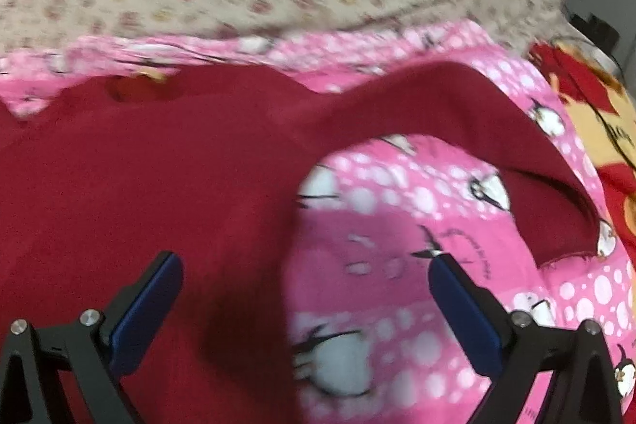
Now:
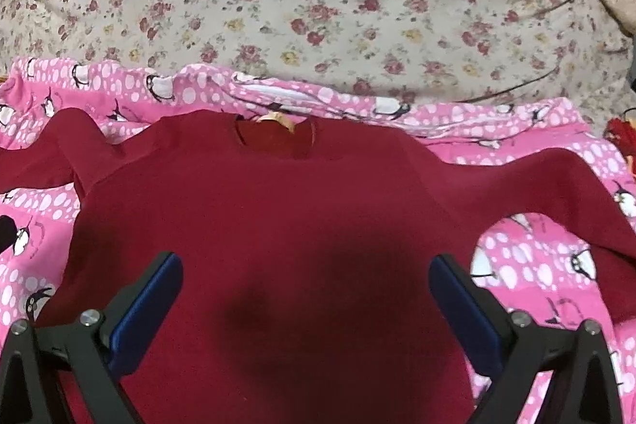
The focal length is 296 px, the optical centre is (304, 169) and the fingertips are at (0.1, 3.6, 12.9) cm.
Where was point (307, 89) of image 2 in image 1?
[175, 41]
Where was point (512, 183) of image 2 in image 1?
[382, 102]
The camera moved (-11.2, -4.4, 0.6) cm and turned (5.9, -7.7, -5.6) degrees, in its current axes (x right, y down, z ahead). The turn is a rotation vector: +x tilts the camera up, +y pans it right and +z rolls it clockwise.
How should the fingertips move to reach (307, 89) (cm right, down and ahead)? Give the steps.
Same point in image 1: (175, 41)
Lens distortion: too large to triangulate
Depth ≈ 36.1 cm
Right of the camera ≈ 0.4 cm
Down from the camera ≈ -10.1 cm
From the fingertips = (right, down, depth) - fingertips = (0.4, -10.1, 36.1) - (0.1, 3.6, 12.9) = (0.3, -13.7, 23.2) cm
Is that point where the fingertips would close? no
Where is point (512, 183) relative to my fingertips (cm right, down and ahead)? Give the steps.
Same point in image 1: (382, 102)
Lens distortion: too large to triangulate
Depth ≈ 25.5 cm
Right of the camera ≈ 22.0 cm
Down from the camera ≈ 1.5 cm
From the fingertips = (right, down, depth) - fingertips = (22.0, 1.5, 25.5) - (0.1, 3.6, 12.9) = (21.9, -2.1, 12.6) cm
Is that point where the fingertips would close? no
